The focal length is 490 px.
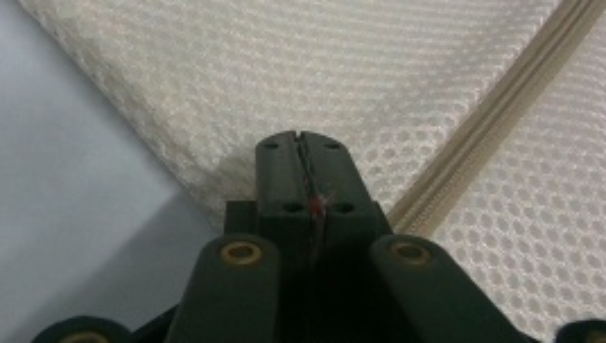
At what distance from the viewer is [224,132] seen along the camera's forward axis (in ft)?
0.348

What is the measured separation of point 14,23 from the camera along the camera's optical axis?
0.099m

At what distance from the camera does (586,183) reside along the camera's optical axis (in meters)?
0.137

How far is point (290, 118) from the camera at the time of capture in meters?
0.114

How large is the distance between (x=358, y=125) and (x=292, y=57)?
2.3 cm

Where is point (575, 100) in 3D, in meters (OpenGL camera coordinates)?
(0.077, 0.020, -0.147)

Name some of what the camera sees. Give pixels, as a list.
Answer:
- mesh [338,5]

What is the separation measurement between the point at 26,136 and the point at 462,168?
0.325ft

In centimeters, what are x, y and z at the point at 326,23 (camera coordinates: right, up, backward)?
(0.6, 3.9, -12.8)

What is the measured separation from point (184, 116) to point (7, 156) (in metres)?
0.036

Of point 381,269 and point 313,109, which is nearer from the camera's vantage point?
point 381,269

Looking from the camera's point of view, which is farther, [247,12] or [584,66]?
[584,66]

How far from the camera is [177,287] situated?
0.312 ft

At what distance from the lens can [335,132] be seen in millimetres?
117

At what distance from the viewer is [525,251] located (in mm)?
124

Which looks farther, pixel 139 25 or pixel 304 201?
pixel 139 25

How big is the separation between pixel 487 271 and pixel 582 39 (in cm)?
9.4

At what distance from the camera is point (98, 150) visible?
0.321ft
